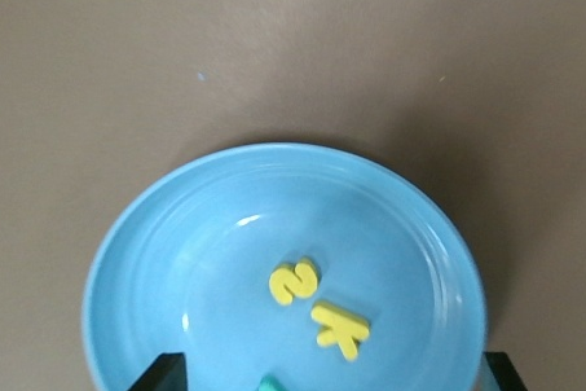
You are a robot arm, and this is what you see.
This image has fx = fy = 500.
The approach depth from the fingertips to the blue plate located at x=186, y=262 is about 3.5 in.
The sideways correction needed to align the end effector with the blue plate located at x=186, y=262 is 3.2 in to the left.
